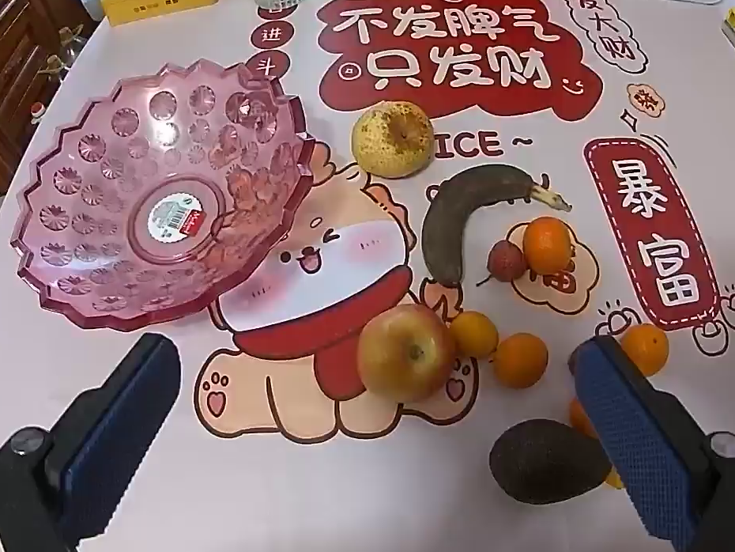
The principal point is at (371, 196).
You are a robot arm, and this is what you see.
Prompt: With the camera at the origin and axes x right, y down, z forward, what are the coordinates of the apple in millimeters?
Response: (22, 92, 294)

